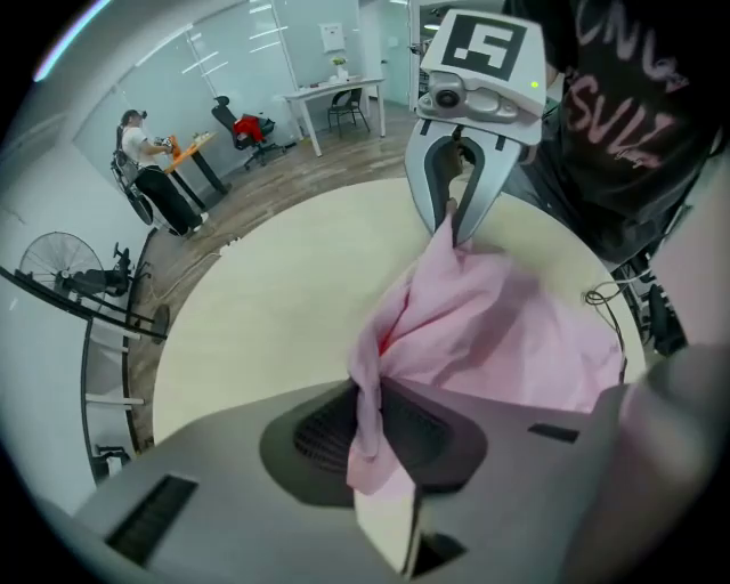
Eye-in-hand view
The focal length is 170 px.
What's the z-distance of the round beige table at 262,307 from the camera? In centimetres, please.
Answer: 19.2 cm
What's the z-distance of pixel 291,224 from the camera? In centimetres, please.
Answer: 23.8 cm
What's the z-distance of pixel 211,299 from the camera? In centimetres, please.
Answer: 20.7 cm
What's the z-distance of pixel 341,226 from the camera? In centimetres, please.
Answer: 22.3 cm
